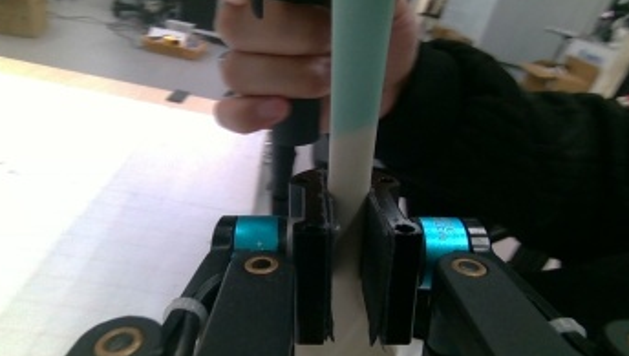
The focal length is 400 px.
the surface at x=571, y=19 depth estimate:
3.25 m
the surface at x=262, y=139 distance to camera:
0.47 m
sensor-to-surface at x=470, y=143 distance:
0.24 m
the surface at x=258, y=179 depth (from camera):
0.39 m
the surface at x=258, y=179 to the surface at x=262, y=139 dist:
0.09 m
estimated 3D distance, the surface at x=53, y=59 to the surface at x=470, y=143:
2.58 m
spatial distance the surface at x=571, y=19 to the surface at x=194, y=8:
3.04 m
